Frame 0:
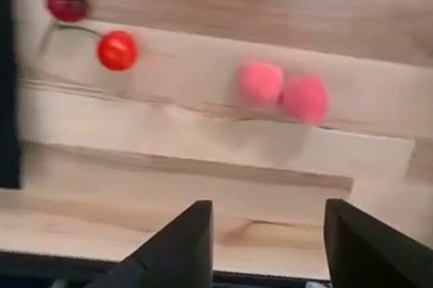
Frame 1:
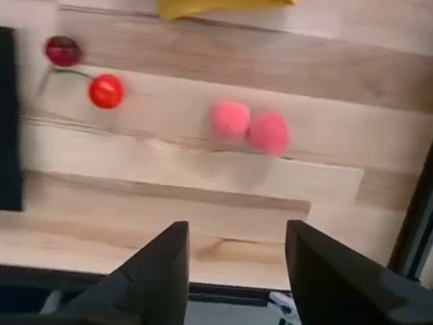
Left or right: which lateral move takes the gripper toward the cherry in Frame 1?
Left.
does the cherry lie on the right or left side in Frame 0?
Left.
